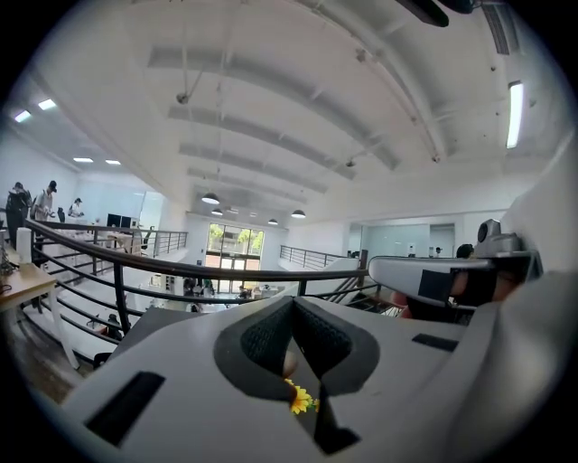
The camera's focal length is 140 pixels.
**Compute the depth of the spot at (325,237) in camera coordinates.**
543 cm

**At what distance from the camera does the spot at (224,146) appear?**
329 cm

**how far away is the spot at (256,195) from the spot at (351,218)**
420 cm

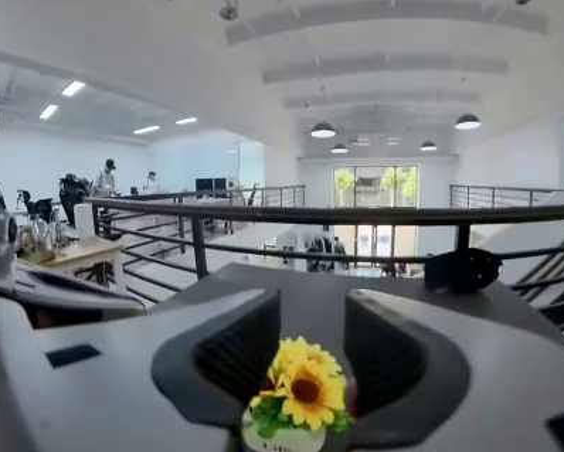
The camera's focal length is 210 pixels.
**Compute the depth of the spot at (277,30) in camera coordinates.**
255 cm

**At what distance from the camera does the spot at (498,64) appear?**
217 cm

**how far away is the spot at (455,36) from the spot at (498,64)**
144 cm

